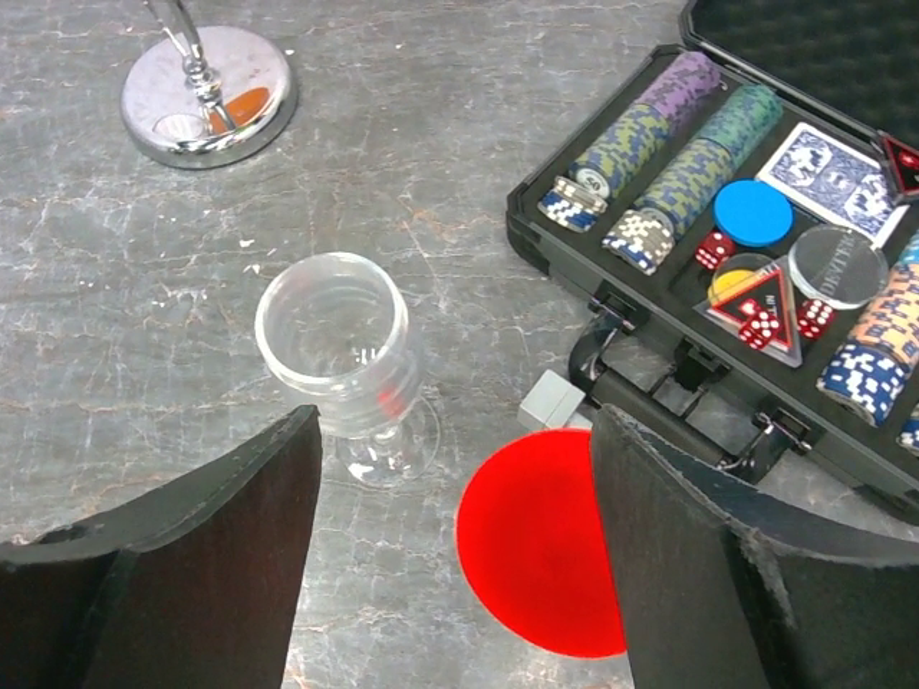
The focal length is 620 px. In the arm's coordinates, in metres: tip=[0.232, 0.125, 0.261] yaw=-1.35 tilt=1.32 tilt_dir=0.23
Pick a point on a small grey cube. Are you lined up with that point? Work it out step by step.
Small grey cube: pixel (553, 399)
Where the gripper would land if it went straight down: (464, 492)
Offset right in the image ~ 0.052 m
Offset up in the image ~ 0.084 m
Image right, in the arm's axes = (cos(yaw), sin(yaw)) = (cos(-1.35), sin(-1.35)) = (0.219, -0.976)
Image up, in the arm's axes = (-sin(yaw), cos(yaw)) = (0.976, 0.219)
Move = offset right * image right + offset up * image up = 0.052 * (0.219, -0.976) + 0.084 * (0.976, 0.219) = (0.093, -0.032) m
Target = tip + move = (0.232, 0.125) + (0.093, -0.032) = (0.325, 0.093) m
Distance to move = sqrt(0.093**2 + (-0.032)**2) = 0.098 m
Lined up (within 0.02 m)? 0.098 >= 0.02, so no
